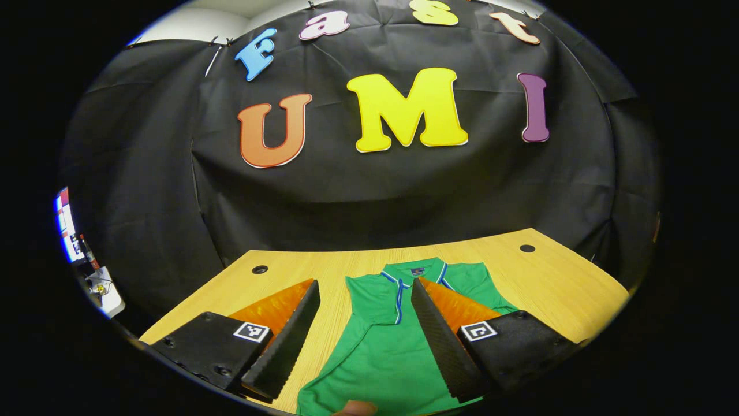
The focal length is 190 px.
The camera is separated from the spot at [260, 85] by 49.3 centimeters.
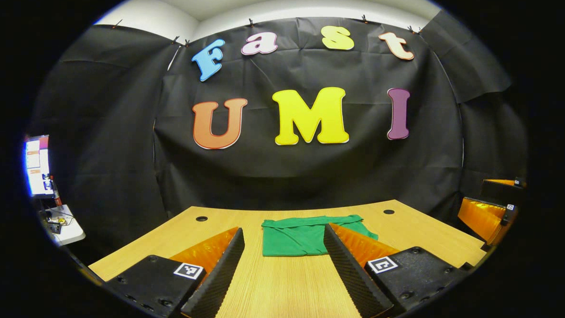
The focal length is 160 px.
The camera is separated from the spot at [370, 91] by 64.5 centimeters.
